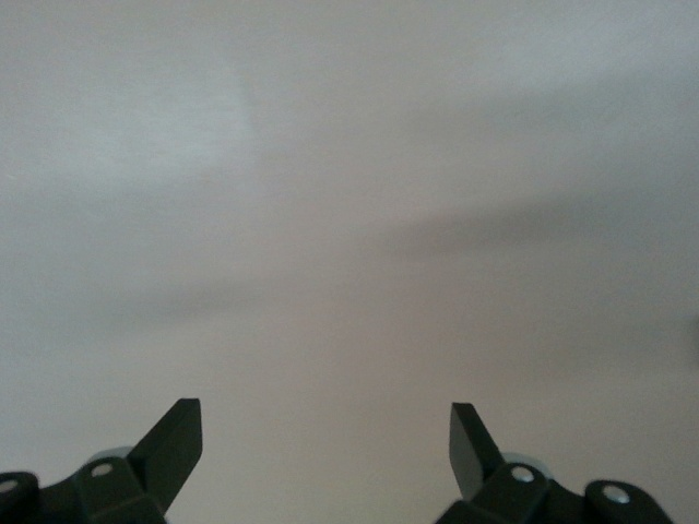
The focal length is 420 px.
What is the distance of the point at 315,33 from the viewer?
335 millimetres

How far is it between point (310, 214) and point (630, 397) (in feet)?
1.22

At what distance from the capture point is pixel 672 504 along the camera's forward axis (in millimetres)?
463

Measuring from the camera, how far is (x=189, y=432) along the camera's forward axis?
0.464 feet

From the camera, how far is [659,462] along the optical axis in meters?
0.45

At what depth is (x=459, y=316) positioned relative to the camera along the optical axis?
0.41m

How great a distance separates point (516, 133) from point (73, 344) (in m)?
0.47

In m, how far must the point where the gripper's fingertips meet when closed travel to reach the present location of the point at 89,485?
0.08

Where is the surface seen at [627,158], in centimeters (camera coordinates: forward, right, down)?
(35.5, 23.2, -9.1)

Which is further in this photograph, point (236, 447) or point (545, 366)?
point (236, 447)

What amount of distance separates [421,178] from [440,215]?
3.8 centimetres

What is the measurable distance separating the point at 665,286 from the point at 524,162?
7.13 inches

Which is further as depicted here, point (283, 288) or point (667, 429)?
point (667, 429)

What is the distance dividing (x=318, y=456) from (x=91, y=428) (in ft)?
0.83

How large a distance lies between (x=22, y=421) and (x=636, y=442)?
66.7 cm

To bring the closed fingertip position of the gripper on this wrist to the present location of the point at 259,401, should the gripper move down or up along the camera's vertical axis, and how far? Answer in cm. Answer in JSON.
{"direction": "down", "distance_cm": 8.0}

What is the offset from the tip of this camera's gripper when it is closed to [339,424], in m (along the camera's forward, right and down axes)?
(0.286, -0.004, 0.106)

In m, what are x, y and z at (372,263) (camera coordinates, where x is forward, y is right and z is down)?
(0.393, 0.019, -0.003)

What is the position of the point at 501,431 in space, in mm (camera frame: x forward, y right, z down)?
(445, 157, 174)

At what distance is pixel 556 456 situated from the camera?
17.79 inches

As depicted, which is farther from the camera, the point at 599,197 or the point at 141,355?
the point at 141,355

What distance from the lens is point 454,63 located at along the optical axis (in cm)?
33.8

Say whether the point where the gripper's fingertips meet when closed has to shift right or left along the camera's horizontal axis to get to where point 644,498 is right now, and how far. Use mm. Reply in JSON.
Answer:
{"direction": "right", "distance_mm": 77}

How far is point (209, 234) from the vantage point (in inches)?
15.39

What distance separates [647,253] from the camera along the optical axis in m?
0.38
